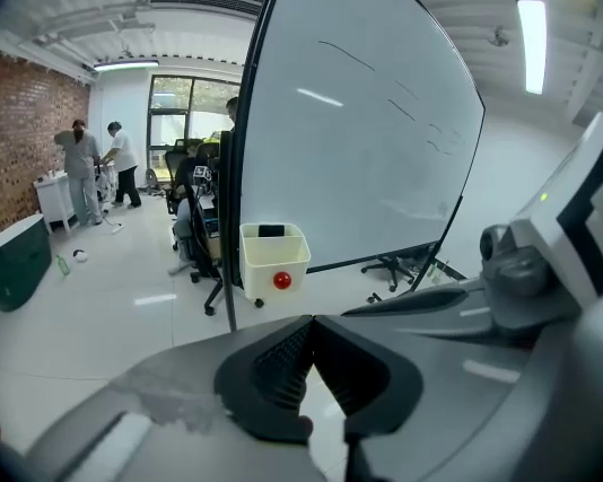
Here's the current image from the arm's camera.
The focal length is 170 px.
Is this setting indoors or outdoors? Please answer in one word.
Indoors
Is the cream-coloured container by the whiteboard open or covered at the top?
The cream-coloured container is open at the top.
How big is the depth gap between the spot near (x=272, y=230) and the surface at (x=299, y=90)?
Approximately 12.7 cm
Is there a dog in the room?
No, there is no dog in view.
